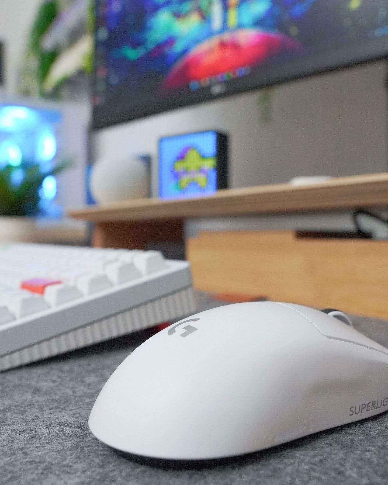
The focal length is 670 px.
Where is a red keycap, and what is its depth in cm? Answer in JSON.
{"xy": [38, 284], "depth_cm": 35.0}
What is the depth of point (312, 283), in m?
0.425
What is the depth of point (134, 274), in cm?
35.7
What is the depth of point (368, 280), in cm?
40.1
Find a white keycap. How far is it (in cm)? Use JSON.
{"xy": [26, 303], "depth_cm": 33.1}
